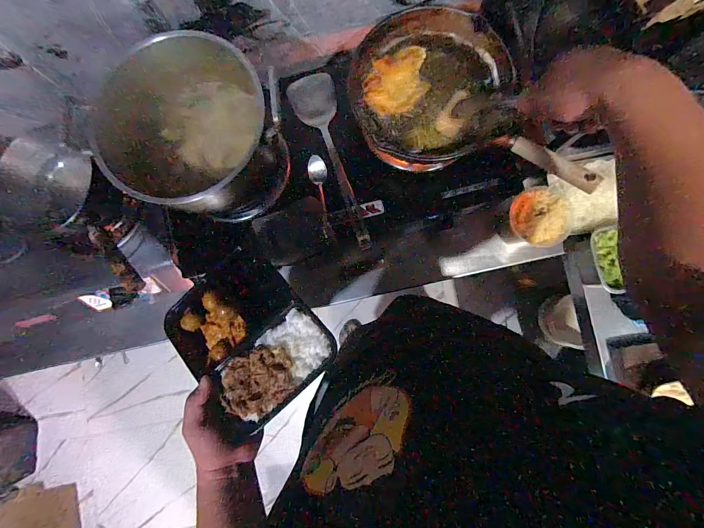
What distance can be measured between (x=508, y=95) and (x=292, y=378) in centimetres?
58.9

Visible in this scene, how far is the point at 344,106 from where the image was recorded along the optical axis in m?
0.670

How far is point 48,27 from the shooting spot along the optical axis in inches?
20.92

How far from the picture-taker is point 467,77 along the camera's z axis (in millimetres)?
601

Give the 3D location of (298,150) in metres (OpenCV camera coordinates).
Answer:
(-0.107, -0.229, 0.656)

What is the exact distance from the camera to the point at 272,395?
0.426 m

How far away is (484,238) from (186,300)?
23.31 inches

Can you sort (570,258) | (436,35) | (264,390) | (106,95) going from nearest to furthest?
(264,390) < (106,95) < (436,35) < (570,258)

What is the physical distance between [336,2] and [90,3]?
1.280ft

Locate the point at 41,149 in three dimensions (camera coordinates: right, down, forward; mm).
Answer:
(-633, -234, 660)

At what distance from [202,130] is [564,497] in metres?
0.743

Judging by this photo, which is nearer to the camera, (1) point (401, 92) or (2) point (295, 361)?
(2) point (295, 361)

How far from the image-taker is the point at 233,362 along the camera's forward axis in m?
0.436

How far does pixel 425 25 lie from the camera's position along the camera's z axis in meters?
0.601

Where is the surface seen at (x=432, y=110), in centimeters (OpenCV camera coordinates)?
(15.0, -28.7, 60.7)

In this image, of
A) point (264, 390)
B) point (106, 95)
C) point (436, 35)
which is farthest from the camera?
point (436, 35)

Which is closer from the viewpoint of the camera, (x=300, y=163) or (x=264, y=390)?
(x=264, y=390)

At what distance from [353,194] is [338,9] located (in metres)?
0.333

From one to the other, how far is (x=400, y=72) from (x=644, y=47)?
0.353m

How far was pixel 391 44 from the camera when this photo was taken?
609mm

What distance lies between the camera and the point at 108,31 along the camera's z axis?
54.5cm

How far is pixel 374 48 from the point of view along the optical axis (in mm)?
605

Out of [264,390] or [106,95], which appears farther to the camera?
[106,95]
